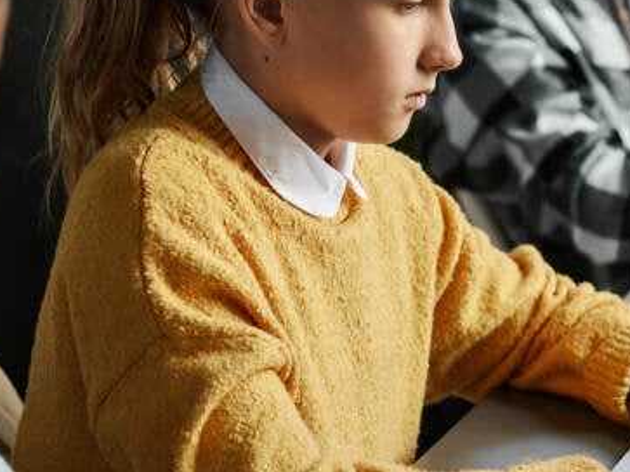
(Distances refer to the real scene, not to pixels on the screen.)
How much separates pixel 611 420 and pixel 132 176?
49 cm

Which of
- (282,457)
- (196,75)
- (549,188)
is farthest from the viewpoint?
(549,188)

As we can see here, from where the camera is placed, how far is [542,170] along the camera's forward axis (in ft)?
6.93

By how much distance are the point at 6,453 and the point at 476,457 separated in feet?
1.29

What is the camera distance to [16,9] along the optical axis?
7.04 feet

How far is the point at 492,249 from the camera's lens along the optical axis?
1.61 m

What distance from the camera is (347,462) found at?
1.22 metres

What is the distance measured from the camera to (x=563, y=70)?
2.17 meters

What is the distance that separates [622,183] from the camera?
2093 millimetres

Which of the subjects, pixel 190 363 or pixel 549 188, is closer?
pixel 190 363

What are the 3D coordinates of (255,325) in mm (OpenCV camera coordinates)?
(-41, 63, 1277)

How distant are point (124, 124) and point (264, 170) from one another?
0.14 meters

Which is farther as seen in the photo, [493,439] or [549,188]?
[549,188]

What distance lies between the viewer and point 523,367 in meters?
1.58

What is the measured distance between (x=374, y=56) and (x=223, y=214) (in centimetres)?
17

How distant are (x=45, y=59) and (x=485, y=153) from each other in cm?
55

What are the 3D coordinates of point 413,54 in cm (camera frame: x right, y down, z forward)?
(8, -14, 137)

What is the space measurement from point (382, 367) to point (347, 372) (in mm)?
47

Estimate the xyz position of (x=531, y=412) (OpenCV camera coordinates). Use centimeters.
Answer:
(19, 15, 154)

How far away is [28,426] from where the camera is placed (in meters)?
1.37

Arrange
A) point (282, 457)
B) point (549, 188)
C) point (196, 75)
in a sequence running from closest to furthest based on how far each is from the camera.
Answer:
point (282, 457)
point (196, 75)
point (549, 188)

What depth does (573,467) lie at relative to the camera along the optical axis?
1.27 meters

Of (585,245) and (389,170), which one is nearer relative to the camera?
(389,170)
